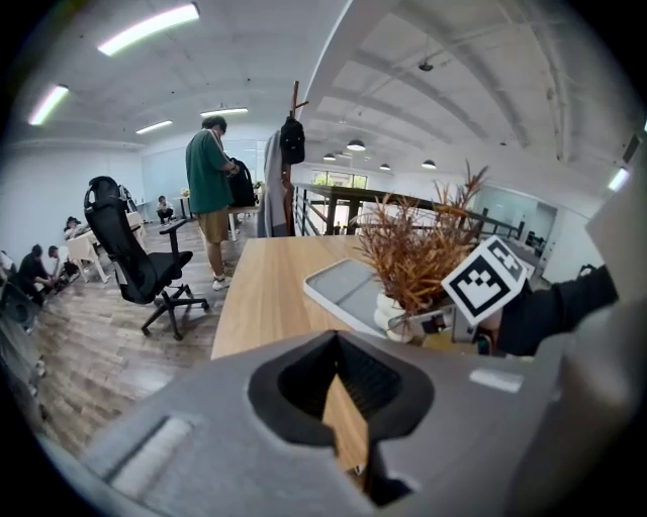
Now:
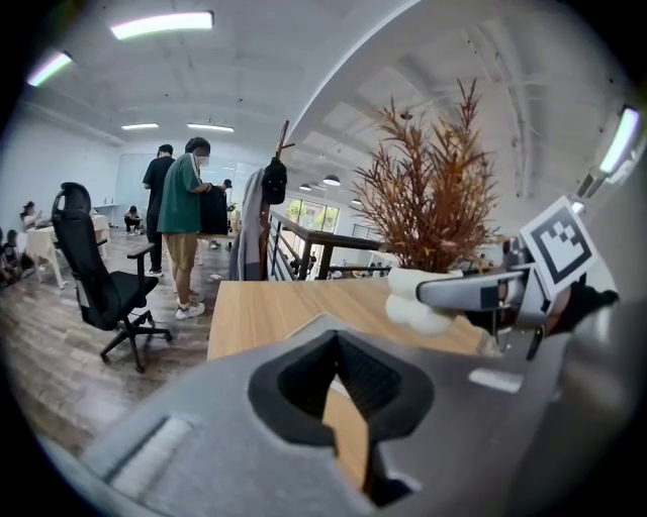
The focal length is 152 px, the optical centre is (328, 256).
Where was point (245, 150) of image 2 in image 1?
[263, 128]
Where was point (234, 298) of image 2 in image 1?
[259, 254]
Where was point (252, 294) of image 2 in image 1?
[277, 248]
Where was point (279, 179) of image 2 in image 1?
[296, 136]
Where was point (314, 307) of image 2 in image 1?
[341, 256]
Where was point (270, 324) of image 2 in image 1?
[293, 269]
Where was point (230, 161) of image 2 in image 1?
[250, 141]
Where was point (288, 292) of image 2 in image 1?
[314, 245]
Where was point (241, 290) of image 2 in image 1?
[266, 245]
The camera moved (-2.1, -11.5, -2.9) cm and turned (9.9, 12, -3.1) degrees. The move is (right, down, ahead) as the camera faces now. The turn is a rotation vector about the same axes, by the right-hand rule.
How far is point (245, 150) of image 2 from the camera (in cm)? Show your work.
Same point in image 1: (263, 128)
Lens distortion: too large to triangulate
Depth ≈ 373.4 cm
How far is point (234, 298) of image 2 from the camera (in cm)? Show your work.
Same point in image 1: (259, 254)
Lens distortion: too large to triangulate
Depth ≈ 54.7 cm
